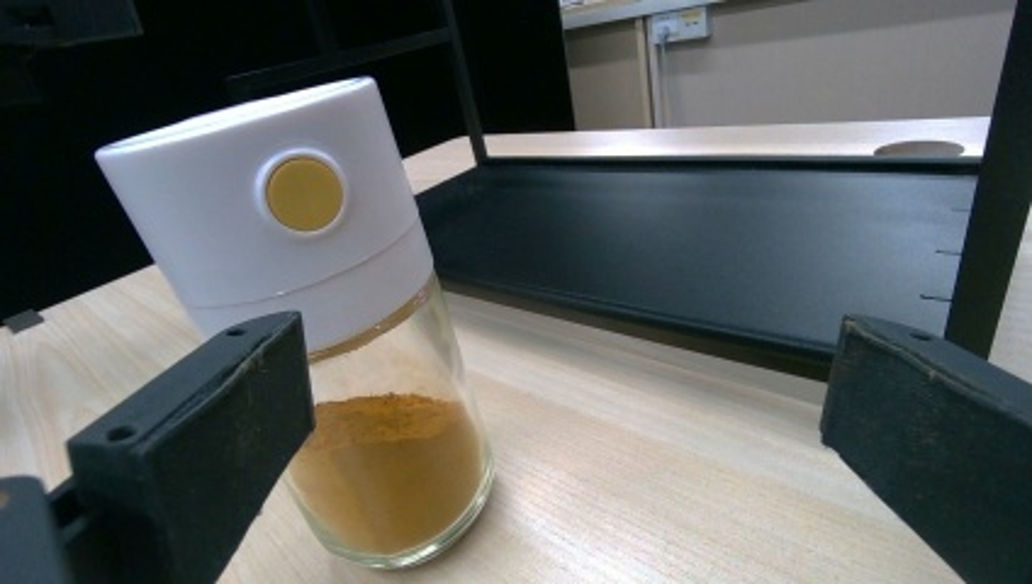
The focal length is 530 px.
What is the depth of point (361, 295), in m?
0.076
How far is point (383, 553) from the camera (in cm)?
9.7
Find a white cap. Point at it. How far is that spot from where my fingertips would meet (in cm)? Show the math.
Where the fingertips would meet: pixel (557, 323), depth ≈ 11.2 cm
White cap: pixel (264, 188), depth ≈ 6.3 cm
Forward = object depth - fingertip depth = 6.3 - 11.2 = -4.9 cm
Right of the fingertips ≈ -3.9 cm
Down from the fingertips ≈ -1.9 cm
Total distance = √(forward² + right² + down²) = √((-4.9)² + (-3.9)² + (-1.9)²) = 6.5 cm
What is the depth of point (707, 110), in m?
1.477
